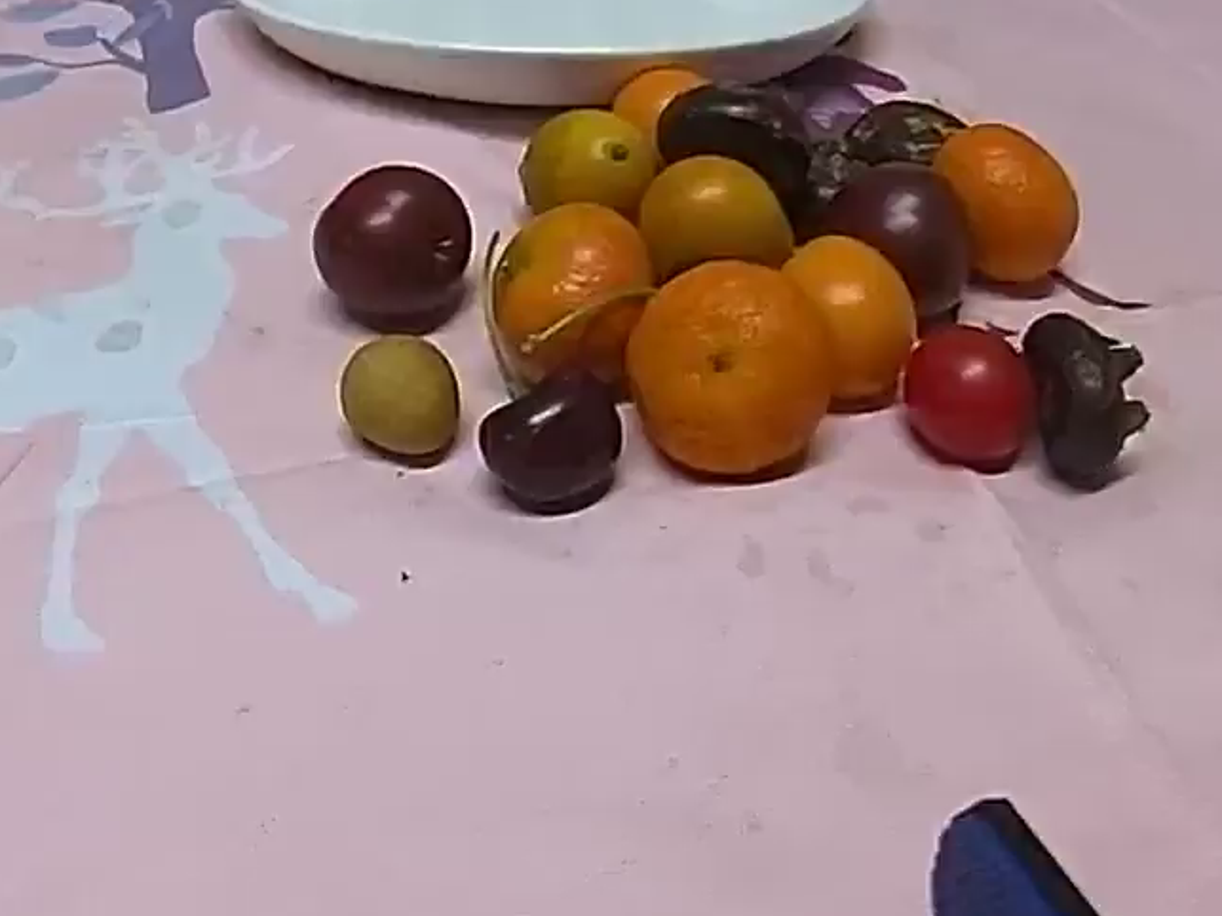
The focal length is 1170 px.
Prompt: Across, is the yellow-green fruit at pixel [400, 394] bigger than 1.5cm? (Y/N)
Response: Y

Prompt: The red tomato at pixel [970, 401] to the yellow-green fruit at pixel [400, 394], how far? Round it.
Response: I'd say 13cm.

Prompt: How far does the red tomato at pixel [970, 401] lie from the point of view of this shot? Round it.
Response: About 24cm from the camera.

